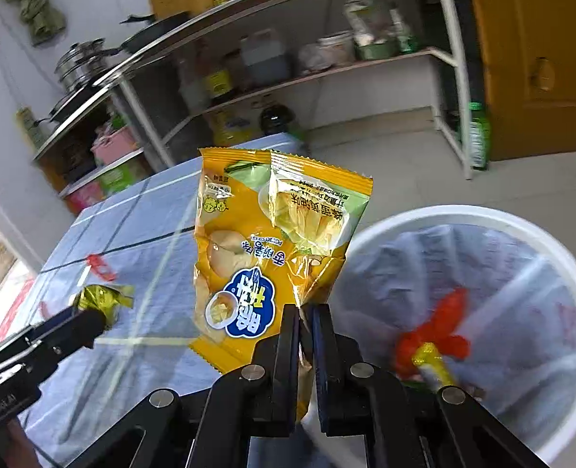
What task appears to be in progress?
Throwing away a wrapper
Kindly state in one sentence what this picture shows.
The picture shows a black gripper holding a shiny yellow wrapper beside an open white bin in a room with a table and shelves.
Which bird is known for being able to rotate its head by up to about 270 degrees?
The owl
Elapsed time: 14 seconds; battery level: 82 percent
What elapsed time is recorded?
The recorded elapsed time is 14 seconds.
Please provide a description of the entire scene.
A black gripper holds a crumpled yellow and gold wrapper with a blue label, next to a table with a dark bluish covering. To the right is a round white bin containing a few items, including something red and something yellow. Shelves holding assorted kitchen items are blurred in the background.
Range to the white trash bin at (536, 302)? Use centimetres. Round it.
18
